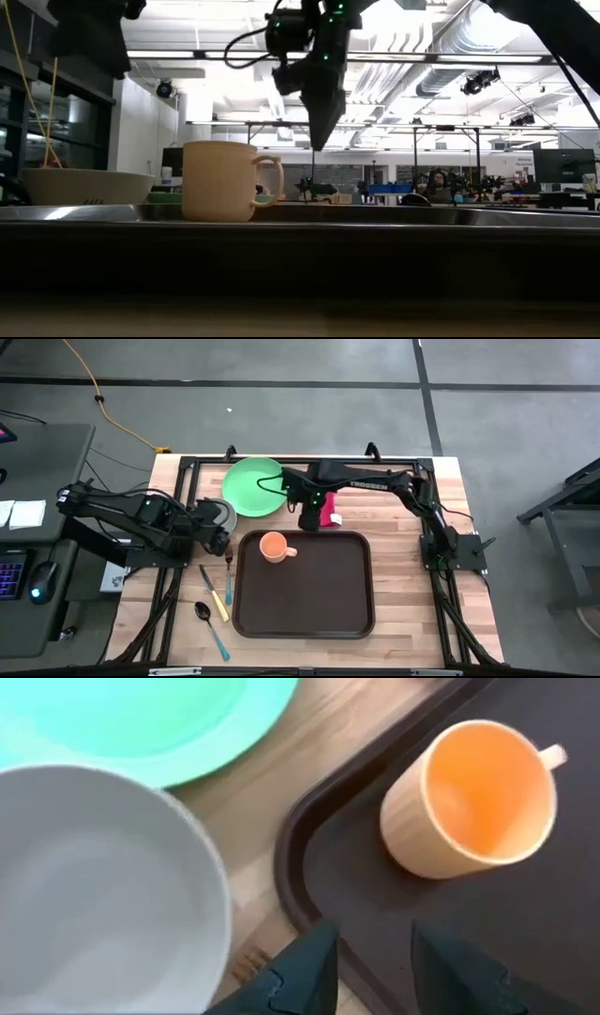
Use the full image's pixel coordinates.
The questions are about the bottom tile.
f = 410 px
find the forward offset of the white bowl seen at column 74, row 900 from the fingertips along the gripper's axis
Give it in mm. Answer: about 139 millimetres
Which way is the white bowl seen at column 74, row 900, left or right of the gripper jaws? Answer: left
